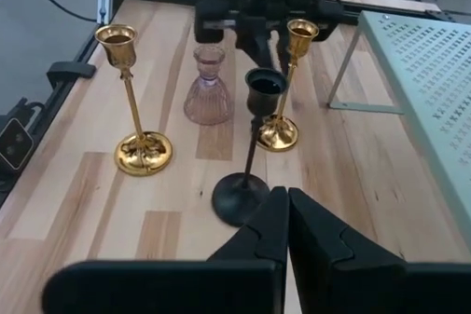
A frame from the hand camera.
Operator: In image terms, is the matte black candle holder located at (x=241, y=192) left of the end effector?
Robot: Yes.
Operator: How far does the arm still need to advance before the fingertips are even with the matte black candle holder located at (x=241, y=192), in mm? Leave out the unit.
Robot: 201
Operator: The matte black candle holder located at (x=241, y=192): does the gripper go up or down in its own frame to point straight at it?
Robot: down
